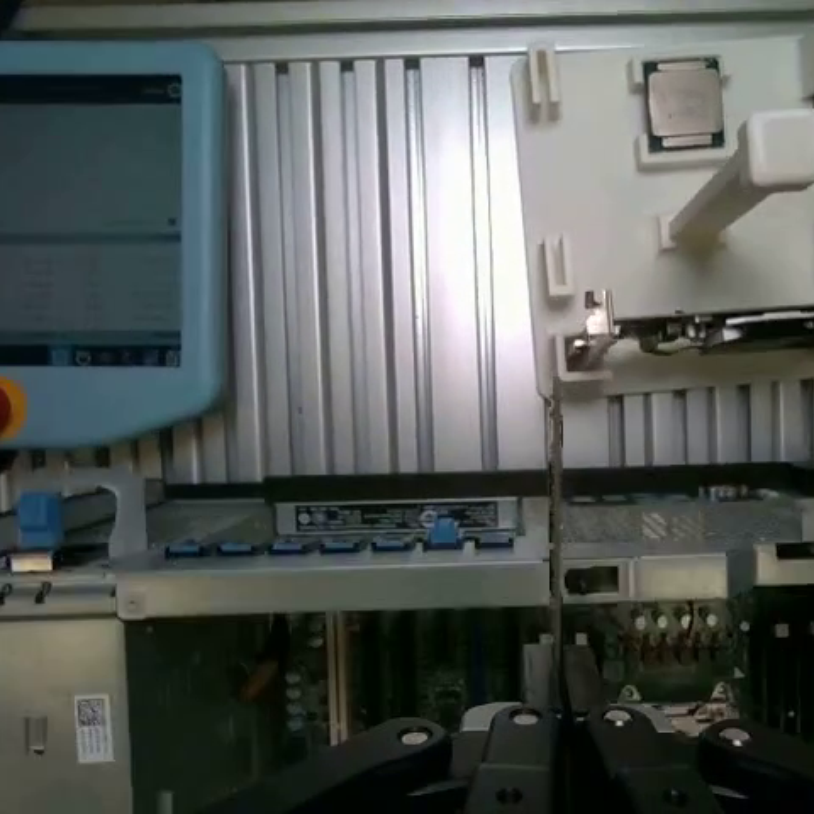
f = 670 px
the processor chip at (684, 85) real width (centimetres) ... 4
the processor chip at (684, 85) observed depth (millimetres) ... 388
